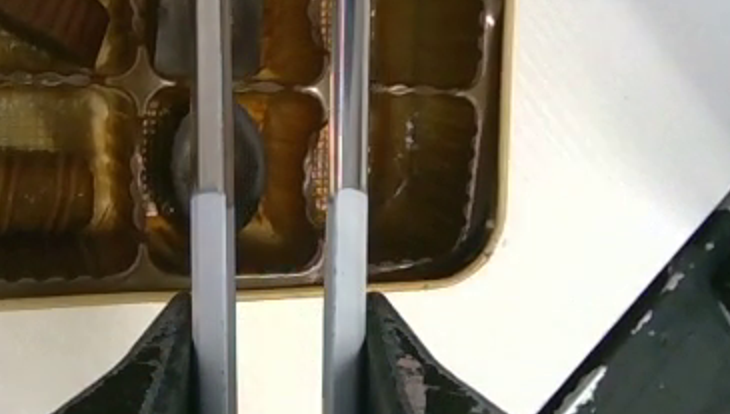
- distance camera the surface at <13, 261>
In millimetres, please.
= 185
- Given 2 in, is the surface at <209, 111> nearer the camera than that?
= No
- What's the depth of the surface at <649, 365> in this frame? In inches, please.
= 12.4
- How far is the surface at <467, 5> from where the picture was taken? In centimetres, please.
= 22.5
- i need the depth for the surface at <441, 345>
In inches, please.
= 11.1
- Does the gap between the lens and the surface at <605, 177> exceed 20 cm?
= Yes
